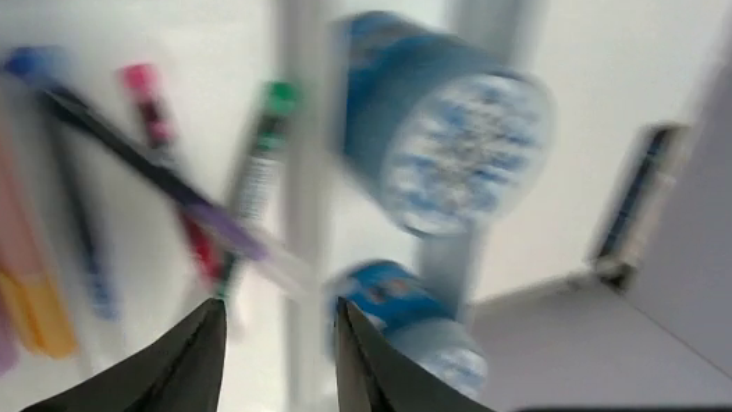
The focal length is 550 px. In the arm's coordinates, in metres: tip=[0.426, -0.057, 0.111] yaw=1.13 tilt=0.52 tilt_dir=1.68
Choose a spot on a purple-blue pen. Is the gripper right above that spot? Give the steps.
Purple-blue pen: at (157, 181)
Going straight down, the gripper lands at: (189, 176)
Gap right in the image ≈ -0.013 m
Gap up in the image ≈ 0.003 m
Image right, in the arm's axes = (cos(yaw), sin(yaw)) = (cos(1.13), sin(1.13)) = (0.427, 0.904)
Image up, in the arm's axes = (-sin(yaw), cos(yaw)) = (-0.904, 0.427)
Move = gap right × image right + gap up × image up = -0.013 × (0.427, 0.904) + 0.003 × (-0.904, 0.427) = (-0.008, -0.010) m
New position = tip + move = (0.426, -0.057) + (-0.008, -0.010) = (0.418, -0.067) m
Length of the move = √((-0.008)² + (-0.010)²) = 0.013 m
Lined up (within 0.02 m)? 0.013 < 0.02, so yes
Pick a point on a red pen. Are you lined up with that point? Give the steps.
Red pen: at (153, 119)
Going straight down, the gripper lands at: (189, 176)
Gap right in the image ≈ -0.009 m
Gap up in the image ≈ 0.024 m
Image right, in the arm's axes = (cos(yaw), sin(yaw)) = (cos(1.13), sin(1.13)) = (0.427, 0.904)
Image up, in the arm's axes = (-sin(yaw), cos(yaw)) = (-0.904, 0.427)
Move = gap right × image right + gap up × image up = -0.009 × (0.427, 0.904) + 0.024 × (-0.904, 0.427) = (-0.026, 0.002) m
New position = tip + move = (0.426, -0.057) + (-0.026, 0.002) = (0.400, -0.055) m
Length of the move = √((-0.026)² + 0.002²) = 0.026 m
Lined up (within 0.02 m)? 0.026 ≥ 0.02, so no
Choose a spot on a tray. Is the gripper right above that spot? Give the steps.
Tray: at (306, 64)
Going straight down, the gripper lands at: (189, 176)
Gap right in the image ≈ 0.047 m
Gap up in the image ≈ 0.040 m
Image right, in the arm's axes = (cos(yaw), sin(yaw)) = (cos(1.13), sin(1.13)) = (0.427, 0.904)
Image up, in the arm's axes = (-sin(yaw), cos(yaw)) = (-0.904, 0.427)
Move = gap right × image right + gap up × image up = 0.047 × (0.427, 0.904) + 0.040 × (-0.904, 0.427) = (-0.016, 0.060) m
New position = tip + move = (0.426, -0.057) + (-0.016, 0.060) = (0.410, 0.003) m
Length of the move = √((-0.016)² + 0.060²) = 0.062 m
Lined up (within 0.02 m)? 0.062 ≥ 0.02, so no
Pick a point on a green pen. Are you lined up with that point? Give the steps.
Green pen: at (260, 160)
Going straight down, the gripper lands at: (189, 176)
Gap right in the image ≈ 0.032 m
Gap up in the image ≈ -0.002 m
Image right, in the arm's axes = (cos(yaw), sin(yaw)) = (cos(1.13), sin(1.13)) = (0.427, 0.904)
Image up, in the arm's axes = (-sin(yaw), cos(yaw)) = (-0.904, 0.427)
Move = gap right × image right + gap up × image up = 0.032 × (0.427, 0.904) + (-0.002) × (-0.904, 0.427) = (0.015, 0.028) m
New position = tip + move = (0.426, -0.057) + (0.015, 0.028) = (0.441, -0.029) m
Length of the move = √(0.015² + 0.028²) = 0.032 m
Lined up (within 0.02 m)? 0.032 ≥ 0.02, so no
